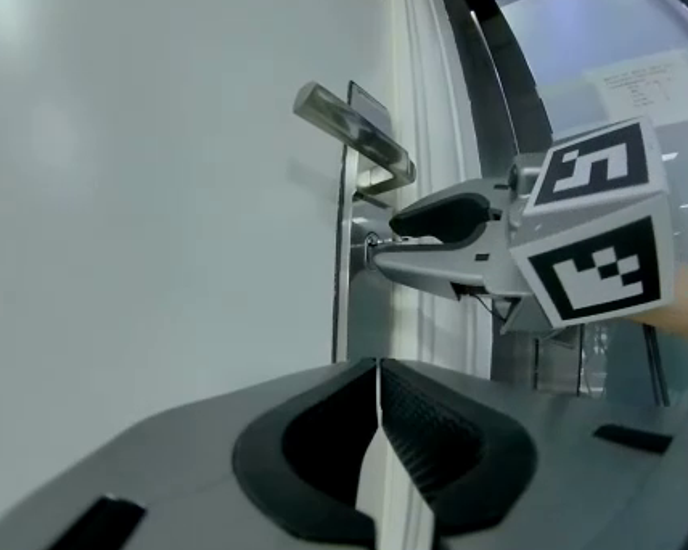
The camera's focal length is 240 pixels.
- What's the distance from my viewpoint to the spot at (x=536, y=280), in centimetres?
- 9.0 cm.
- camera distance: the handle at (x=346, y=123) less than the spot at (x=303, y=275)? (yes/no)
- Yes.
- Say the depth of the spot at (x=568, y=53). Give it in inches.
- 13.6 in.
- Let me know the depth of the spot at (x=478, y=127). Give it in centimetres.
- 49.0 cm.
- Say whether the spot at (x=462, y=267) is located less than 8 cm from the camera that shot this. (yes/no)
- No.
